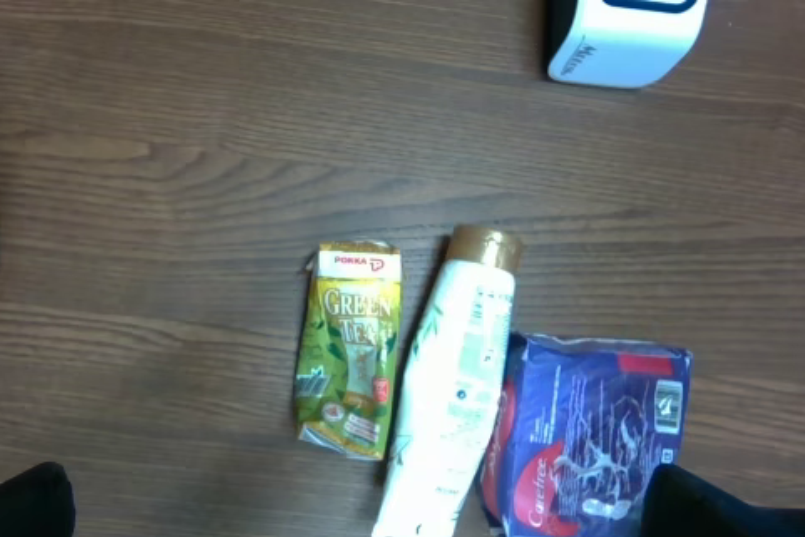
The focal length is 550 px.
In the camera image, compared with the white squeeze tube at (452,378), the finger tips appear lower.
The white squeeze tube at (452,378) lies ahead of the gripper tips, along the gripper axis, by 22.2 centimeters.
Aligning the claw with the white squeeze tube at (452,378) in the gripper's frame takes 6.7 centimeters right and 12.5 centimeters down.
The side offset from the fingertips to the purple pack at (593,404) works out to 15.1 centimeters right.
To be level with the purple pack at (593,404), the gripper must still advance 20.3 centimeters.
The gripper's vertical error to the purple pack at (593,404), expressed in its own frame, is 13.1 centimeters down.
